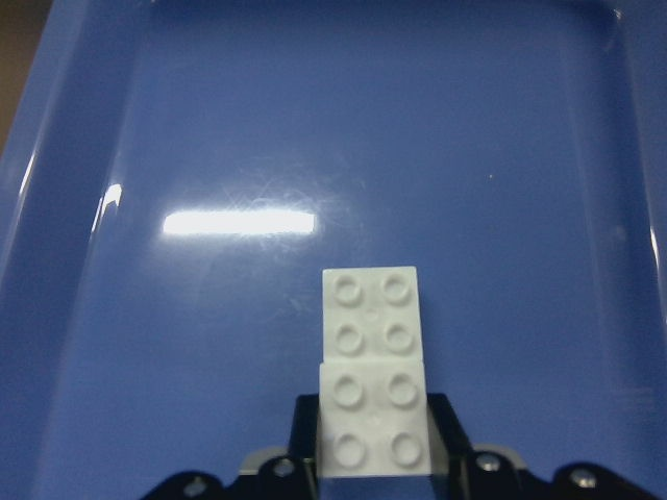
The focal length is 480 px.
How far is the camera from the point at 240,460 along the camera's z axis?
165mm

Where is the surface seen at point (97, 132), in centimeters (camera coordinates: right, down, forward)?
(-9.9, -4.9, 20.1)

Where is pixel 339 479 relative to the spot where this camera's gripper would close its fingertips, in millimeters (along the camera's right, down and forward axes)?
(-11, 19, 1)

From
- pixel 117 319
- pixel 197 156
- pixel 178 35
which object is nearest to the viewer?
pixel 117 319

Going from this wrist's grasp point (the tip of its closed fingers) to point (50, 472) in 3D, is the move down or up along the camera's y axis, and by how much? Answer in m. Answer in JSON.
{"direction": "down", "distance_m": 0.020}

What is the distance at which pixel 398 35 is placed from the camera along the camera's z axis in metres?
0.218

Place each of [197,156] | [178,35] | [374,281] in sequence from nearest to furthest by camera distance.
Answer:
1. [374,281]
2. [197,156]
3. [178,35]

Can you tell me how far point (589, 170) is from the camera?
0.193m

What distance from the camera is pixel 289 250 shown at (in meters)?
0.188

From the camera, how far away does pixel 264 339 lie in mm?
178

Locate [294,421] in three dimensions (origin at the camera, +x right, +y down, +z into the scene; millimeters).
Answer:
(-12, 49, 140)

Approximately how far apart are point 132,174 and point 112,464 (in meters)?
0.111

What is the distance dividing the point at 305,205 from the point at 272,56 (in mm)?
75

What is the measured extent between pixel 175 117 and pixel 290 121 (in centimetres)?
5.0

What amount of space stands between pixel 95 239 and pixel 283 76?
10.5 cm

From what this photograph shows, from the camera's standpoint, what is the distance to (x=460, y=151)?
7.79 inches

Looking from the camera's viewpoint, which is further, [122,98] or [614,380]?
[122,98]

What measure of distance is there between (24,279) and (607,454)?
209 millimetres

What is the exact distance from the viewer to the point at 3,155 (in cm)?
17.6

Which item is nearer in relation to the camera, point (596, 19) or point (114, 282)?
point (114, 282)

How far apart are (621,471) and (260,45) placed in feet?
0.717

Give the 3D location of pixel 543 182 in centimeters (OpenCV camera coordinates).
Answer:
(8.2, -2.7, 19.2)

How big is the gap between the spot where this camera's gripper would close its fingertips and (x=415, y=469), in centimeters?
2.5

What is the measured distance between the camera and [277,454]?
0.393 feet

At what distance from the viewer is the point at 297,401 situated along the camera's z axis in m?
0.154

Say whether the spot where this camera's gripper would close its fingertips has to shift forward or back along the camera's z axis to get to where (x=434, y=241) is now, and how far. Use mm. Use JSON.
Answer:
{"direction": "forward", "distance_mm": 26}
